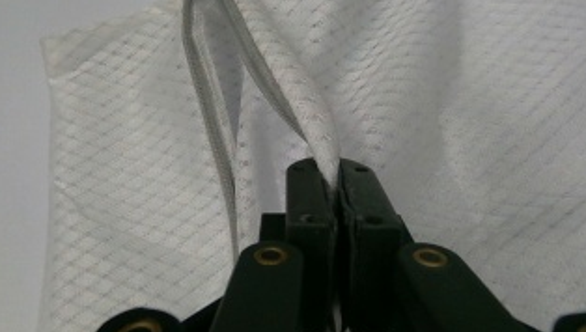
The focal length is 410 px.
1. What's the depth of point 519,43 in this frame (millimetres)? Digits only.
170
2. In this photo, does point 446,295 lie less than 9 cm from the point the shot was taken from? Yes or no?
yes
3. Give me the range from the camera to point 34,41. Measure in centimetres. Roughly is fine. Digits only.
20
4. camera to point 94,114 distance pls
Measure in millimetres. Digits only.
181
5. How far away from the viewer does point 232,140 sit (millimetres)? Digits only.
165
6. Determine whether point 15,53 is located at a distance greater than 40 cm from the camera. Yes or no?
no
